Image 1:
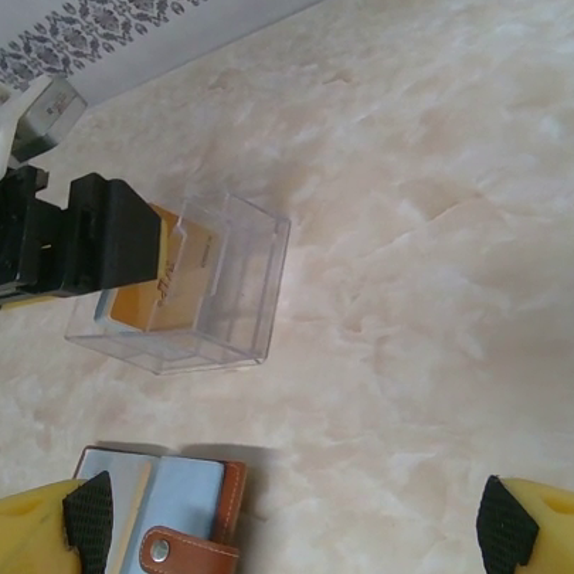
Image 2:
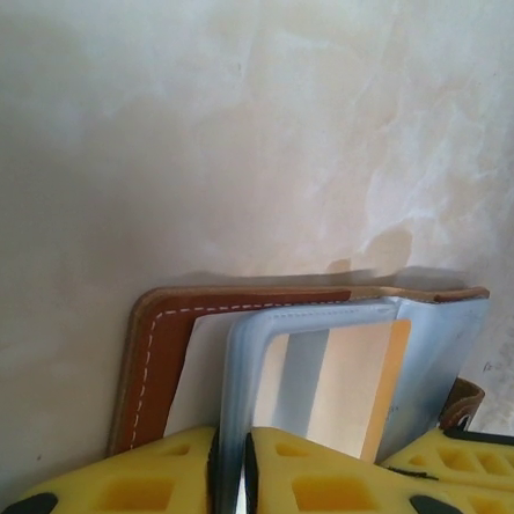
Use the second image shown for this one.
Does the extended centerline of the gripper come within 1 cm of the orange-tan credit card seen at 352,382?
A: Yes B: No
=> B: No
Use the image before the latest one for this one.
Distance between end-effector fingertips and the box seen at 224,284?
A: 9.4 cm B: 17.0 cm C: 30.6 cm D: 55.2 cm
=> C: 30.6 cm
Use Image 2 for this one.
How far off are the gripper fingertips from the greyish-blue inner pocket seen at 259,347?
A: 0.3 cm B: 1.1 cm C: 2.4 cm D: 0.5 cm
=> C: 2.4 cm
